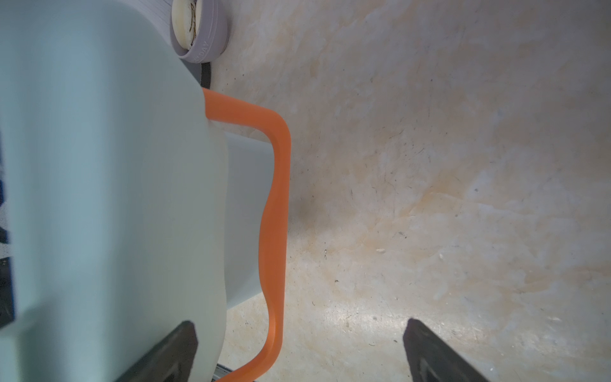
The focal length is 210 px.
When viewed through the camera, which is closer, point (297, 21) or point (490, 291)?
point (490, 291)

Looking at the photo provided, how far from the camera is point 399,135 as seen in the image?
21.2 centimetres

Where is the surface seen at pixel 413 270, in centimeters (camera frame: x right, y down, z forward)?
(11.0, 6.6, 21.1)

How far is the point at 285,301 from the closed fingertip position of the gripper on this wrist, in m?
0.25

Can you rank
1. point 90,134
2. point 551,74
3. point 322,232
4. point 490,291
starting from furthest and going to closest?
point 322,232 → point 490,291 → point 551,74 → point 90,134

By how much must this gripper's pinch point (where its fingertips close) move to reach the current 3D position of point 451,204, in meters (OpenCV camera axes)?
(0.132, -0.046, 0.095)

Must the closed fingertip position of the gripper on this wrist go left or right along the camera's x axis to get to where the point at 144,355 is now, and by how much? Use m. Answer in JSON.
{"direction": "left", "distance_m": 0.055}

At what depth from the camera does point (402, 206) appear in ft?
0.70

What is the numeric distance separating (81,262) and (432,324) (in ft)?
0.83

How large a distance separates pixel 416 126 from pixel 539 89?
0.262 ft

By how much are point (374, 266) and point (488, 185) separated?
124 mm

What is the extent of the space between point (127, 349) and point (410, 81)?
0.26 metres

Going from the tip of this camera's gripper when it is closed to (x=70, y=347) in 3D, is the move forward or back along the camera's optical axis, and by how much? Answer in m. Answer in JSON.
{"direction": "back", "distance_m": 0.030}

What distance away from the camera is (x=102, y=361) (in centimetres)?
6.8

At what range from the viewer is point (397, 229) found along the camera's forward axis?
218 millimetres

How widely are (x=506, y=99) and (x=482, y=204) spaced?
0.08 m

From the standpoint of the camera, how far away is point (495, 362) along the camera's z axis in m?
0.18

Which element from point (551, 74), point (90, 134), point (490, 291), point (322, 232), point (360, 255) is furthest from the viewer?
point (322, 232)

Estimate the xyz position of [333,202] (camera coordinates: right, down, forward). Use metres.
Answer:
(0.038, 0.006, 0.263)

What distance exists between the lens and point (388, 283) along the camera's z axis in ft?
0.74

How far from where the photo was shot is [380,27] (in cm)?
21.8

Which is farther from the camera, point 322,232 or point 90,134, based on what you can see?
point 322,232

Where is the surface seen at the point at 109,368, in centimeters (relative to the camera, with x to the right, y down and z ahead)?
(-6.2, 5.1, 6.9)

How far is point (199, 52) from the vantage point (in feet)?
1.12

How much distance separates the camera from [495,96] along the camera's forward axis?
0.551ft

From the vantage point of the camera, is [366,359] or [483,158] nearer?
[483,158]
